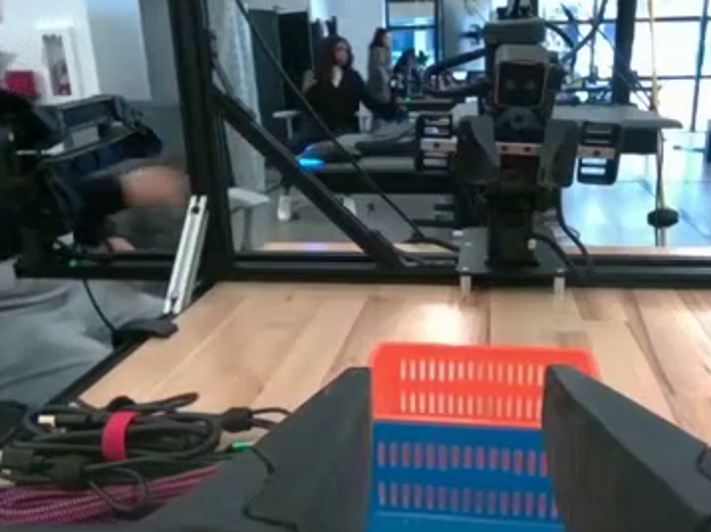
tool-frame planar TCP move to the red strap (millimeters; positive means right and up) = [-178, -154]
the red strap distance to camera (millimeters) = 377
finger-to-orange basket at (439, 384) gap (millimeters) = 365
